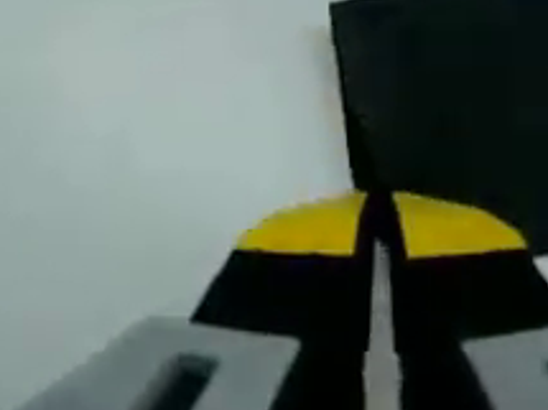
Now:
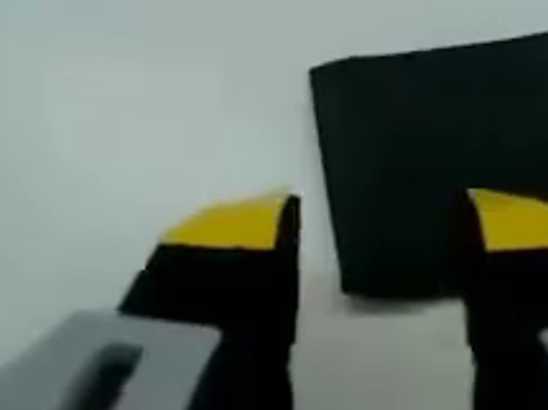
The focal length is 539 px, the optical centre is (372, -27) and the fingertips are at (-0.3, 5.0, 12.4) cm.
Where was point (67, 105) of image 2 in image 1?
[76, 48]
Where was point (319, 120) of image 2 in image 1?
[339, 56]
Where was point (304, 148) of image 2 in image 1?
[321, 87]
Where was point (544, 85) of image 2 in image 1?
out of view
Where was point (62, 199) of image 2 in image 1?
[72, 149]
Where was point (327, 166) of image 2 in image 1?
[346, 102]
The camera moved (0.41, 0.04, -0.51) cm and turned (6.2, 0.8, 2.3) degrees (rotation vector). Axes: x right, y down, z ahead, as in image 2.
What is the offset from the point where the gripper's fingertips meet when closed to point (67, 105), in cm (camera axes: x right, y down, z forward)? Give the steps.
Match in image 1: (76, 48)
Lens distortion: too large to triangulate
Depth by eye ≈ 18.1 cm
Right of the camera ≈ -11.9 cm
Down from the camera ≈ 5.2 cm
From the fingertips = (right, down, depth) − fingertips = (-11.9, 5.2, 18.1) − (-0.3, 5.0, 12.4) = (-11.6, 0.2, 5.7) cm
Would the fingertips close on that exact spot? no
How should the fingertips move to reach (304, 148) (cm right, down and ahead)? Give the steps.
Match in image 1: (321, 87)
Lens distortion: too large to triangulate
Depth by eye ≈ 16.6 cm
Right of the camera ≈ -2.2 cm
Down from the camera ≈ 5.7 cm
From the fingertips = (right, down, depth) − fingertips = (-2.2, 5.7, 16.6) − (-0.3, 5.0, 12.4) = (-1.9, 0.7, 4.2) cm
Would the fingertips close on that exact spot? no
